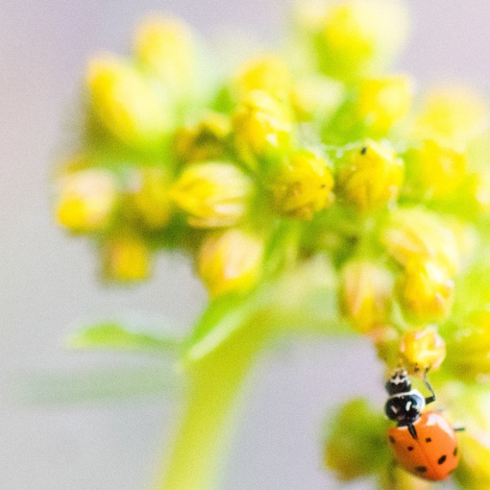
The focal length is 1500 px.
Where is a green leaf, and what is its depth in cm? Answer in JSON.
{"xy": [100, 384], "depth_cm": 10.6}
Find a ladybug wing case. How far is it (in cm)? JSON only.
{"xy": [427, 447], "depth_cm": 7.6}
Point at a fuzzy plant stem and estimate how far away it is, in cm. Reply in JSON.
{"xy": [204, 432], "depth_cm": 9.3}
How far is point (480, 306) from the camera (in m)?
0.08
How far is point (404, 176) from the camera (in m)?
0.08
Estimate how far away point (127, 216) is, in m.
0.09
